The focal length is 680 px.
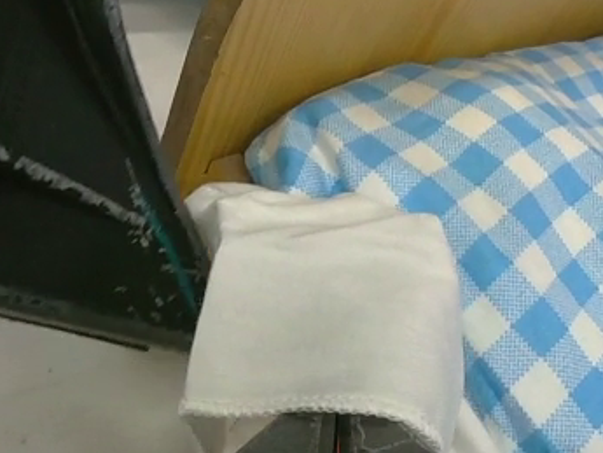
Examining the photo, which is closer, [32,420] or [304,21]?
[304,21]

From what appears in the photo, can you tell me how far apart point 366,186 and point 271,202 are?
0.077ft

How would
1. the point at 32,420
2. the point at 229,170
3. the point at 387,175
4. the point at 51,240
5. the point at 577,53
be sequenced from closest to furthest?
the point at 51,240 → the point at 387,175 → the point at 229,170 → the point at 32,420 → the point at 577,53

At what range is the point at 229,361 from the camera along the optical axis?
12.4cm

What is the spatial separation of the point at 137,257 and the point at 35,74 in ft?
0.128

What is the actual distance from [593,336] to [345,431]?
0.081 m

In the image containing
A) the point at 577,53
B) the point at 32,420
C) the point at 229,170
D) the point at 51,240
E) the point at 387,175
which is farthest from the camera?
the point at 577,53

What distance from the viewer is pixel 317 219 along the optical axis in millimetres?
149

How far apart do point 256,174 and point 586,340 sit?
9.2cm

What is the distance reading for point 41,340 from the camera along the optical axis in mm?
245

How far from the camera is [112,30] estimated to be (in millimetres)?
127

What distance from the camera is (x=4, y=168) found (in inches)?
4.62

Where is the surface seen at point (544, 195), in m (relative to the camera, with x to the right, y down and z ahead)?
(0.061, -0.008, 0.169)

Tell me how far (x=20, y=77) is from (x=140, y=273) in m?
0.043

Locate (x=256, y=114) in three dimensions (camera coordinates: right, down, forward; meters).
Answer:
(-0.012, -0.030, 0.188)

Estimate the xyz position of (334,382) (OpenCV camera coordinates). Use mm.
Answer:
(6, 27, 114)

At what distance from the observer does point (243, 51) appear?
16.4 centimetres

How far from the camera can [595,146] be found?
191 mm

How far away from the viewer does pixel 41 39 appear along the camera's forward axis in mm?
122

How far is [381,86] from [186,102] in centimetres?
5.5

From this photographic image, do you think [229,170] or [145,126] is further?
[229,170]

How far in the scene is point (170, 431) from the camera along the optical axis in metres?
0.241
